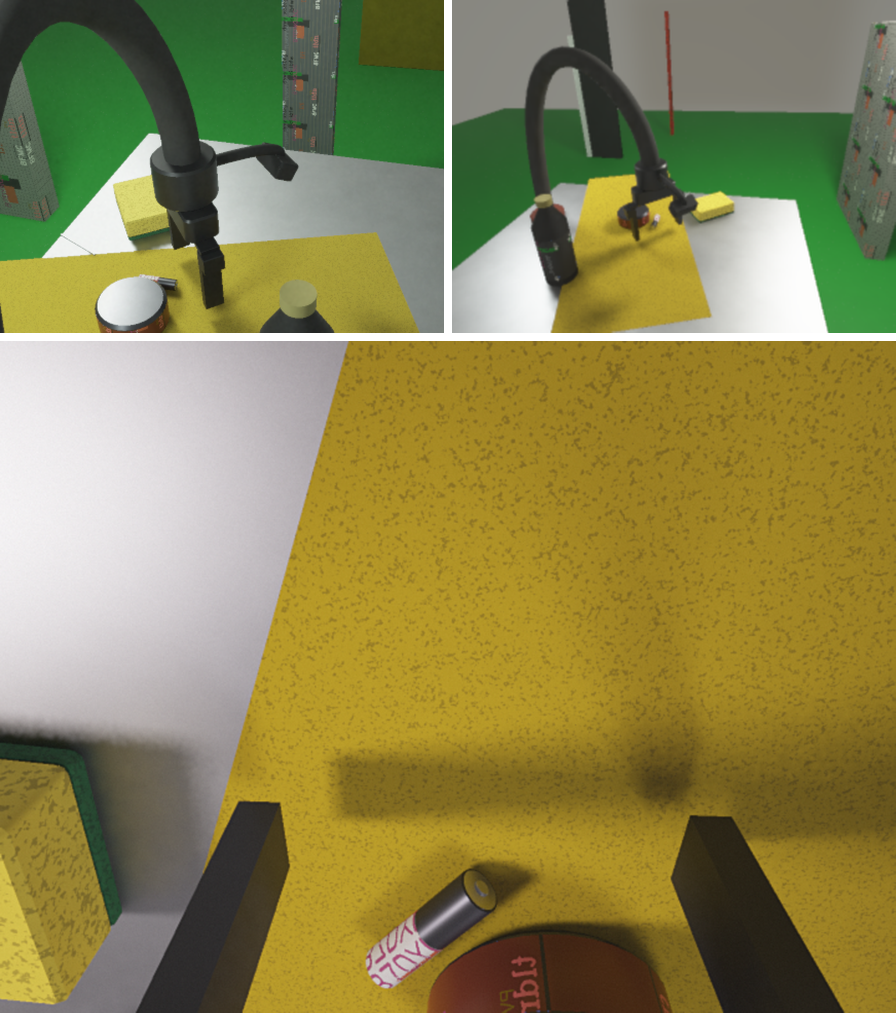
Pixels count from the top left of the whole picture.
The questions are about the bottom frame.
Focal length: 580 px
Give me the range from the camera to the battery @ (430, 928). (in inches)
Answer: 7.0
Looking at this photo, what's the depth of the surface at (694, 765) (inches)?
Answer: 6.3
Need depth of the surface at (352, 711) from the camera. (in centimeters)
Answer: 15.7
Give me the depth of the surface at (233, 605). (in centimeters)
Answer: 14.4
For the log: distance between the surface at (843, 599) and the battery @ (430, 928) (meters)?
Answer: 0.142
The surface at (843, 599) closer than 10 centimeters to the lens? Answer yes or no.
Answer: No.
